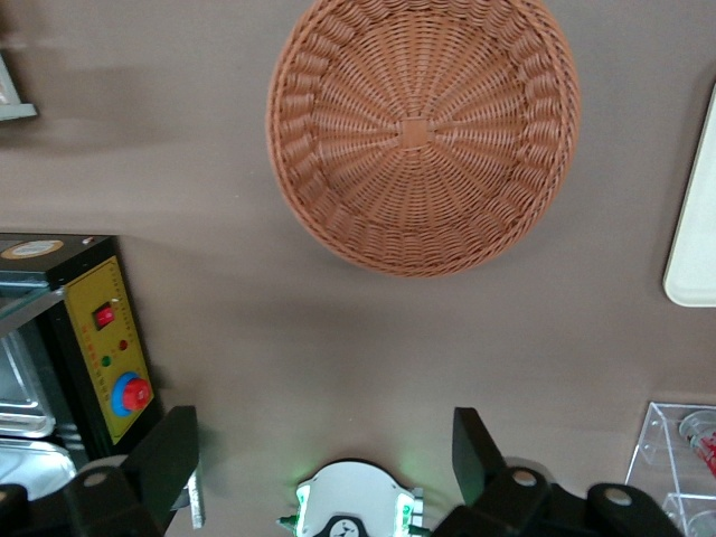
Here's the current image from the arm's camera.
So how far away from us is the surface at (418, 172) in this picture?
Judging by eye, the surface at (418, 172) is 466mm from the camera.

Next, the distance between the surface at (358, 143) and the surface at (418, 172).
Taking depth into account, the surface at (358, 143) and the surface at (418, 172) are 72mm apart.

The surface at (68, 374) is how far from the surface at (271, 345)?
Taking depth into account, the surface at (271, 345) and the surface at (68, 374) are 238mm apart.

